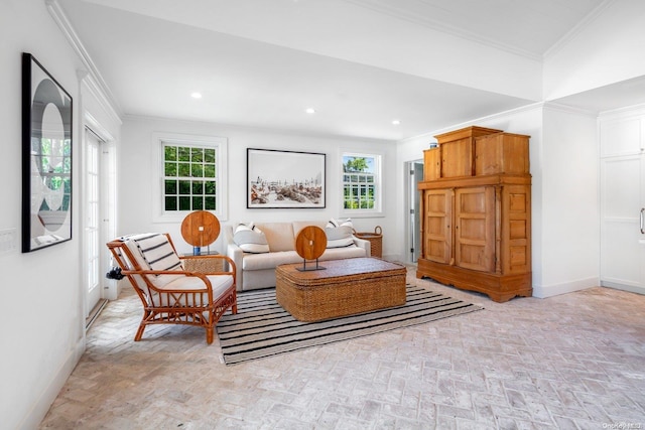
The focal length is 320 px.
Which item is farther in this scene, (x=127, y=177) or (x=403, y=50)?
(x=127, y=177)

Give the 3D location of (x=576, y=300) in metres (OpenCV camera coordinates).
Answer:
(3.16, 1.06, 4.01)

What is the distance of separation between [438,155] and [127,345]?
4.51m

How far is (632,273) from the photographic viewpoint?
4.32m

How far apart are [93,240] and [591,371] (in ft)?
16.2

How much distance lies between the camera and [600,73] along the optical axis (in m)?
3.60

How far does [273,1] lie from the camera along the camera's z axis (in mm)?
2680

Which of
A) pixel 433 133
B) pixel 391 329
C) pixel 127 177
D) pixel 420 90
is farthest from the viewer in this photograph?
pixel 433 133

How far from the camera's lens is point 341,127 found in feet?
17.8

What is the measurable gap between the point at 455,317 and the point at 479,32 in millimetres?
3148

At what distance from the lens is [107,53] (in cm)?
281

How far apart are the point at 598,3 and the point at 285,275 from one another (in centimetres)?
446

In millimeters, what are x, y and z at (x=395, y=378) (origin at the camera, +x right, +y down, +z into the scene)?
(505, 1129, 2234)

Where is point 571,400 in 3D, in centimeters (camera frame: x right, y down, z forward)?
(153, 114, 198)

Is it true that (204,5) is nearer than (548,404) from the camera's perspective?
No

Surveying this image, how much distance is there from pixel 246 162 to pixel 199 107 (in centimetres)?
128

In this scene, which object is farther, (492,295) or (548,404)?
(492,295)

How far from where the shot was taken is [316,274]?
3387 mm

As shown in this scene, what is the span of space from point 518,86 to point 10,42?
4654 mm

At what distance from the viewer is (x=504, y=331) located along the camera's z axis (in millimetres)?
3035

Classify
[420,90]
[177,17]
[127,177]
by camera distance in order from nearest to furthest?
[177,17], [420,90], [127,177]

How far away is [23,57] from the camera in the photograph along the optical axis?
1.68 metres

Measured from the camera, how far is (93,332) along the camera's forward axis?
119 inches
